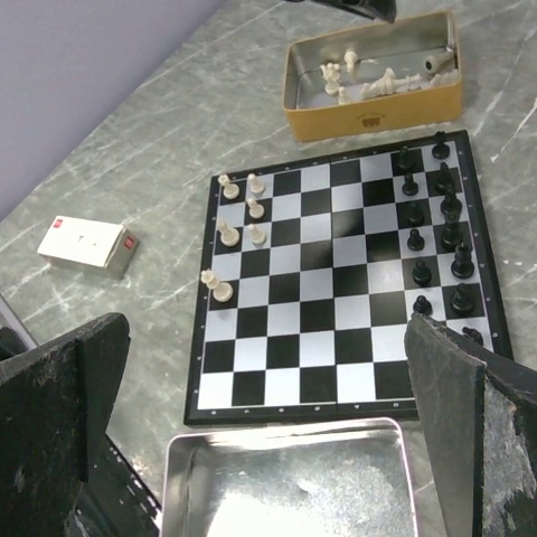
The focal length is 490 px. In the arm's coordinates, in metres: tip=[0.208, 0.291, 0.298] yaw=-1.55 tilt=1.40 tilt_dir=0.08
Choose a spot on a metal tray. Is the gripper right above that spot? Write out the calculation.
Metal tray: at (300, 480)
Going straight down, the gripper lands at: (383, 461)
Offset right in the image ~ -0.068 m
Offset up in the image ~ -0.013 m
Image right, in the arm's axes = (cos(yaw), sin(yaw)) = (cos(-1.55), sin(-1.55)) = (0.021, -1.000)
Image up, in the arm's axes = (-sin(yaw), cos(yaw)) = (1.000, 0.021)
Move = offset right * image right + offset up * image up = -0.068 * (0.021, -1.000) + (-0.013) * (1.000, 0.021) = (-0.014, 0.068) m
Target = tip + move = (0.208, 0.291) + (-0.014, 0.068) = (0.194, 0.359) m
Length of the move = sqrt((-0.014)**2 + 0.068**2) = 0.069 m
Lined up (within 0.02 m)? 0.069 >= 0.02, so no
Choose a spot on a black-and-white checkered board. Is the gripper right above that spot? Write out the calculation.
Black-and-white checkered board: at (300, 360)
Going straight down, the gripper lands at: (383, 461)
Offset right in the image ~ -0.062 m
Offset up in the image ~ 0.084 m
Image right, in the arm's axes = (cos(yaw), sin(yaw)) = (cos(-1.55), sin(-1.55)) = (0.021, -1.000)
Image up, in the arm's axes = (-sin(yaw), cos(yaw)) = (1.000, 0.021)
Move = offset right * image right + offset up * image up = -0.062 * (0.021, -1.000) + 0.084 * (1.000, 0.021) = (0.083, 0.064) m
Target = tip + move = (0.208, 0.291) + (0.083, 0.064) = (0.291, 0.355) m
Length of the move = sqrt(0.083**2 + 0.064**2) = 0.105 m
Lined up (within 0.02 m)? 0.105 >= 0.02, so no
